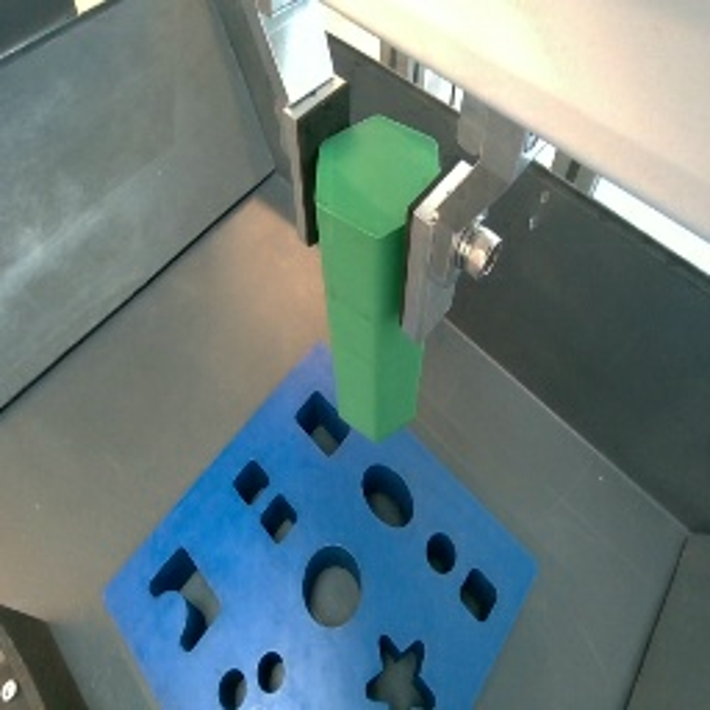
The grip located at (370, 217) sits 11.7 centimetres from the camera.
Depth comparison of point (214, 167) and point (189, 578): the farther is point (214, 167).
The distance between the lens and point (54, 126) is 41.2 centimetres.
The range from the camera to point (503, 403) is 42.7 centimetres.
